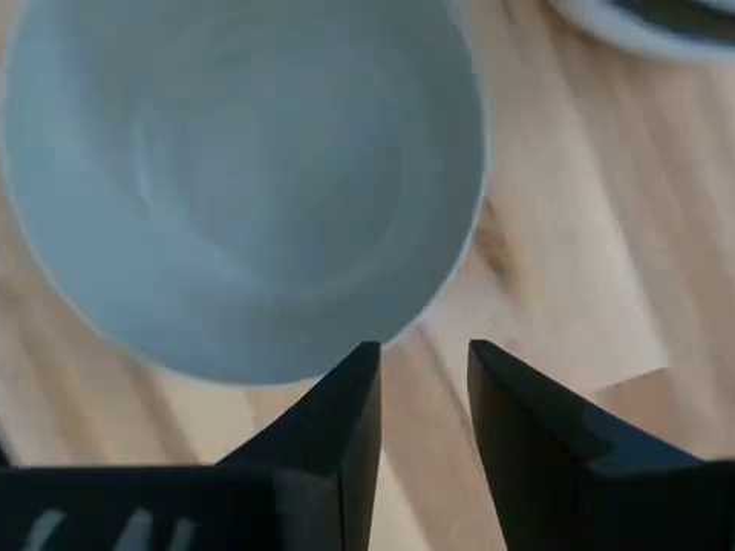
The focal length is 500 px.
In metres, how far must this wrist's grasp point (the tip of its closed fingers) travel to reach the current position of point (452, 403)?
0.125

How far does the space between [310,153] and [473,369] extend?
14.2 centimetres

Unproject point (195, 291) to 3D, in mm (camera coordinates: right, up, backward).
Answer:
(-75, -7, -220)

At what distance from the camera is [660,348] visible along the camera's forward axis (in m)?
0.209

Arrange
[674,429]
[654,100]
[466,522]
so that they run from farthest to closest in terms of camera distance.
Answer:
1. [466,522]
2. [674,429]
3. [654,100]

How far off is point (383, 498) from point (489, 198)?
149 millimetres

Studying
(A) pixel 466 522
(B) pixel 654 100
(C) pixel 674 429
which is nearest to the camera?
(B) pixel 654 100

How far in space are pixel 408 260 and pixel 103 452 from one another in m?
0.184

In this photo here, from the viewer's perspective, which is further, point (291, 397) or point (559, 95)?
point (291, 397)

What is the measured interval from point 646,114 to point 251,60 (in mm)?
163

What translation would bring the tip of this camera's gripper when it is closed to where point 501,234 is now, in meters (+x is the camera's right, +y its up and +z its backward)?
(0.043, 0.036, -0.101)

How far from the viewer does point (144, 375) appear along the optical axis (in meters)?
0.242

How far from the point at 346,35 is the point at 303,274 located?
0.101m

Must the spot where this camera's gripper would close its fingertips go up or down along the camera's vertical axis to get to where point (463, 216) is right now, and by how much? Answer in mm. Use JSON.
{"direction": "up", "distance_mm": 42}

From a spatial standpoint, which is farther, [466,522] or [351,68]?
[466,522]

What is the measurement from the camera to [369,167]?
0.207 meters

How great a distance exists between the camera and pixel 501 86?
199 mm

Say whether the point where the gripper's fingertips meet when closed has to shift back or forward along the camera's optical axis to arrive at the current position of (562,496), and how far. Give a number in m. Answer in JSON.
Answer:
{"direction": "back", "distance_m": 0.047}

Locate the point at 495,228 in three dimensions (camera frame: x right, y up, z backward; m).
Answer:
(0.054, 0.020, -0.209)

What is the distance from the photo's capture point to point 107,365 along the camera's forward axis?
243 mm

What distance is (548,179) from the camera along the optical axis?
20.3cm

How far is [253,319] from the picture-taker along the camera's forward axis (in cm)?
21.6

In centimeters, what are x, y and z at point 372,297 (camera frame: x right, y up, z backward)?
(0.2, -0.9, -20.5)

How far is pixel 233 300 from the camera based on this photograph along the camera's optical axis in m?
0.221

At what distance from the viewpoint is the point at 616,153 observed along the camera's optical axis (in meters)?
0.198

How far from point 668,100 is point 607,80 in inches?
1.00
